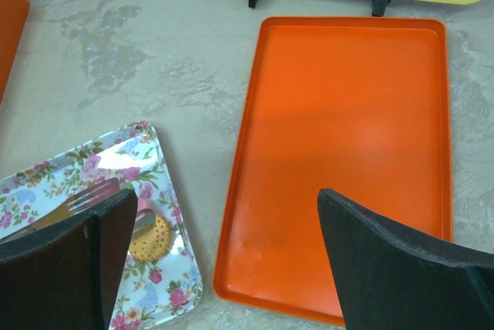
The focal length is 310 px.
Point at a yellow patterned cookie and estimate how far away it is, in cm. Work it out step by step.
Location: (149, 247)
Edges: (137, 259), (169, 225)
Apparent size = √((169 − 137)² + (259 − 225)²) = 47 px
Physical size ≈ 4.5 cm
Depth = focal length × physical size ÷ apparent size = 310 × 4.5 ÷ 47 = 29.7 cm
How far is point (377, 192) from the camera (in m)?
0.298
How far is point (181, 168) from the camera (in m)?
0.346
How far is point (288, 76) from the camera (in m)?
0.356
